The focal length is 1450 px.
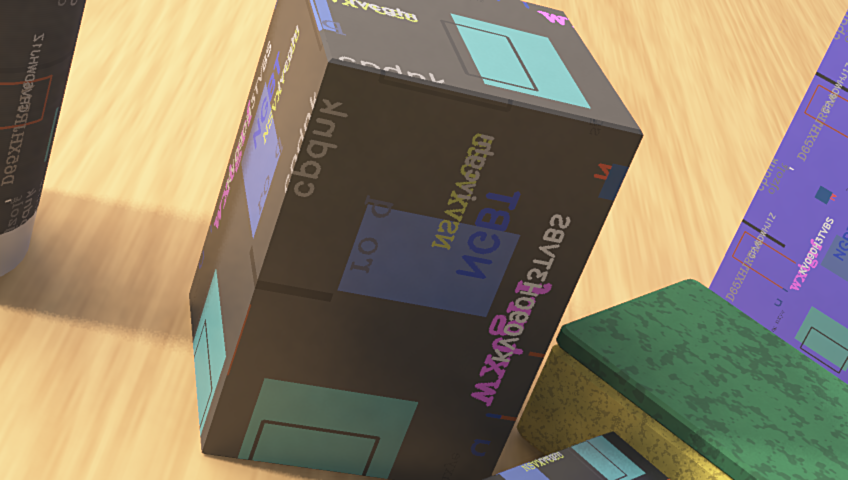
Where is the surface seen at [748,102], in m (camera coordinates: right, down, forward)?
(0.164, -0.070, 0.734)

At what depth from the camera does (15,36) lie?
0.352 m

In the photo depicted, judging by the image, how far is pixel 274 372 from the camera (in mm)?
349

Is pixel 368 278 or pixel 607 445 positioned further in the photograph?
pixel 607 445

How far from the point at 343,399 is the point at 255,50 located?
0.854 feet

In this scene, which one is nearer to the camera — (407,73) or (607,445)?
(407,73)

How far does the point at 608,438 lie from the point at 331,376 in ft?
0.249

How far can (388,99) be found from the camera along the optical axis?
1.035 ft

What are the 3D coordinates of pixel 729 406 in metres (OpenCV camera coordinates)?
(0.082, 0.044, 0.386)

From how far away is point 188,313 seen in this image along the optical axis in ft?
1.344

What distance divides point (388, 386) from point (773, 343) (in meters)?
0.131

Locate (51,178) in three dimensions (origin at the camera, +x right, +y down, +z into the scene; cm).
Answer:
(-11.5, -1.9, 44.8)

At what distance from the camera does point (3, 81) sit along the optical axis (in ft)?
1.170

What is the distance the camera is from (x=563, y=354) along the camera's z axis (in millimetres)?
395

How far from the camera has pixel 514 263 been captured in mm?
345

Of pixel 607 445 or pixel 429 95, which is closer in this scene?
pixel 429 95

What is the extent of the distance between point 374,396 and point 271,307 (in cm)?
3.8

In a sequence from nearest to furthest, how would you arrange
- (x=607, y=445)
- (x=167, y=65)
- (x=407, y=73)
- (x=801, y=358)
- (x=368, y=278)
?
(x=407, y=73), (x=368, y=278), (x=607, y=445), (x=801, y=358), (x=167, y=65)

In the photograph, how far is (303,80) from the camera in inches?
12.88

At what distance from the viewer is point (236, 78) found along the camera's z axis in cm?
55.6

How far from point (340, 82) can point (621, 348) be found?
127mm

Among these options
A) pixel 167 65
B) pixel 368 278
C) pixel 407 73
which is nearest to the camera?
pixel 407 73

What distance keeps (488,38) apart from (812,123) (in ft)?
0.521
